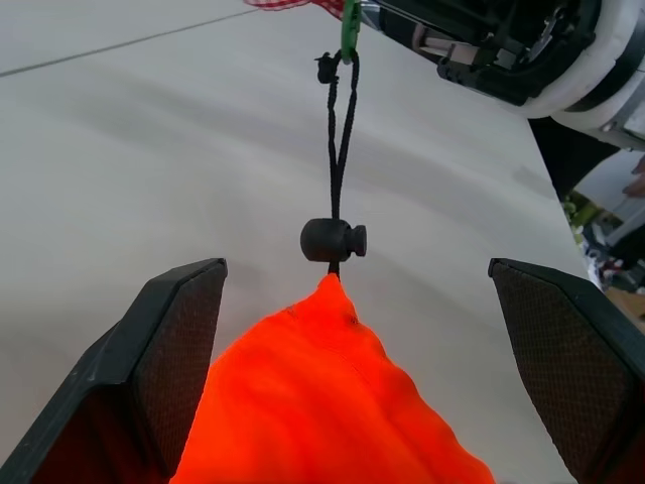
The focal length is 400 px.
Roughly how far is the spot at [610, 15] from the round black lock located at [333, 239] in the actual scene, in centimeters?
13.3cm
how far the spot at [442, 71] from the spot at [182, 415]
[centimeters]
16.9cm
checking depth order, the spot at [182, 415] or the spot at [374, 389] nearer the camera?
the spot at [182, 415]
